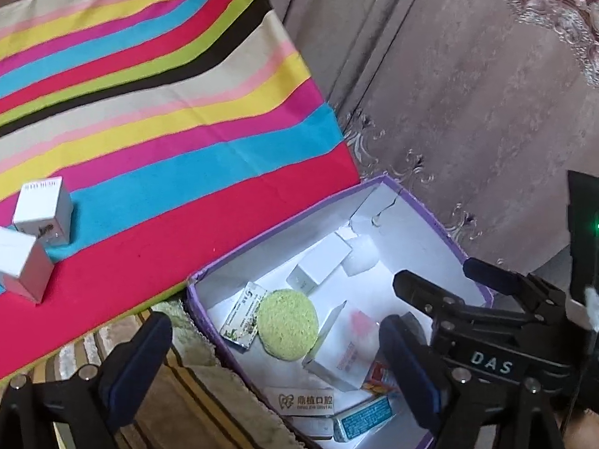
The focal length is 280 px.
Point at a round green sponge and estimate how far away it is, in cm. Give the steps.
Position in the image: (286, 315)
Edges: (287, 289), (287, 360)
Size in pixels = 360 - 289 = 71 px
Actual size ≈ 7.6 cm
Depth = focal length * actual size / size in pixels = 280 * 7.6 / 71 = 30.0 cm
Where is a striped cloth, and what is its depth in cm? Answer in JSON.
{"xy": [181, 119], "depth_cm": 31.7}
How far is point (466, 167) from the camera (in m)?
0.737
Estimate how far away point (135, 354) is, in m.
0.079
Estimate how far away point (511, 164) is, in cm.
61.5
